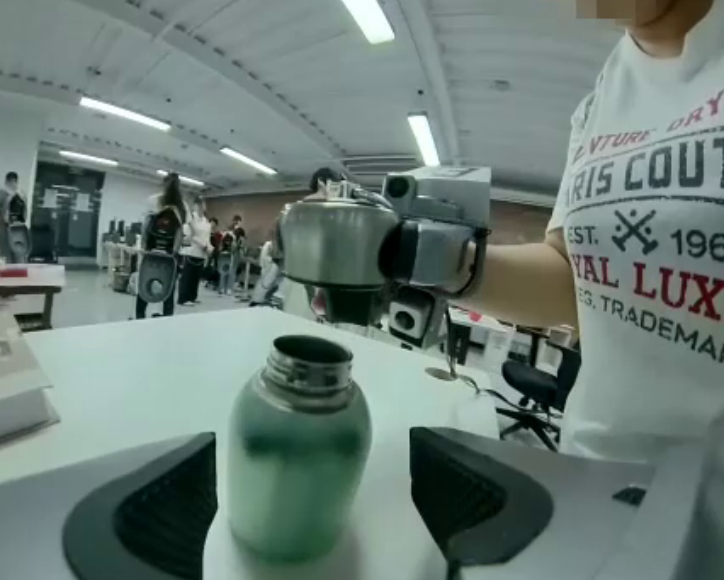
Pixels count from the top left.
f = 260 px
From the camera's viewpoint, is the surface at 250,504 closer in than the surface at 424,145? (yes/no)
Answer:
Yes
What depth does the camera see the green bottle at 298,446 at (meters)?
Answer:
0.10 metres
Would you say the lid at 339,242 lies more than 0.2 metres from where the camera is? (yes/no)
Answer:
No
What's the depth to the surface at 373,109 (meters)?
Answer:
2.91 metres
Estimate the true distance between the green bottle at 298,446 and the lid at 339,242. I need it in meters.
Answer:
0.09 metres
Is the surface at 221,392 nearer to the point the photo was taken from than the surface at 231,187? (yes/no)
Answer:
Yes
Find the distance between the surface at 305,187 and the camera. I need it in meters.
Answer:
4.90 metres
